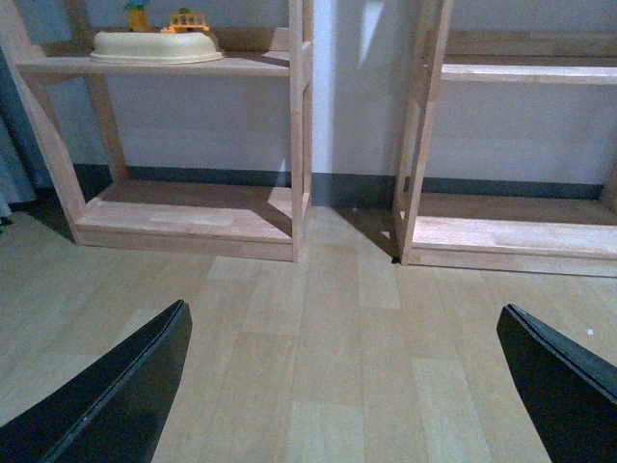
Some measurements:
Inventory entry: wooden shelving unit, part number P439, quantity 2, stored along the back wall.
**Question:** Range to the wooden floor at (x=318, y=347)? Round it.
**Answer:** I'd say 29 in.

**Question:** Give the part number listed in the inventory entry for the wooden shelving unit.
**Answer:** P439

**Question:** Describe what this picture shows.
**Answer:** Two black gripper fingers reach over a pale wood-look floor toward two light wooden shelf units against a wall, with a cream-coloured object and small yellow and orange items on the left one.

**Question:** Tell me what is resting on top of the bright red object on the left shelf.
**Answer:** The object on the left shelf is cream-coloured, not red, and small yellow and orange items are on it.

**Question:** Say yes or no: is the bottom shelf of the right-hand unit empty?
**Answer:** Yes, it looks empty.

